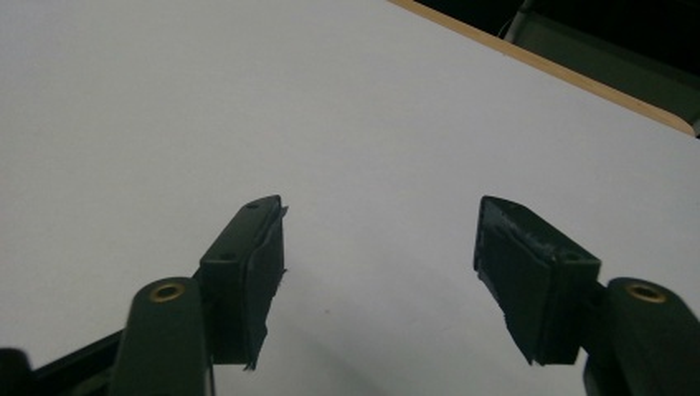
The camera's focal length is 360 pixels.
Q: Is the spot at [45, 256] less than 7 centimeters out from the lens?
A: no
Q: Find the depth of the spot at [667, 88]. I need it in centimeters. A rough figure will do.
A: approximately 136 centimeters
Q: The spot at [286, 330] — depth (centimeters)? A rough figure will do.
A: approximately 14 centimeters
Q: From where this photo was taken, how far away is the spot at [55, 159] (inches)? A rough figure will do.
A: approximately 7 inches
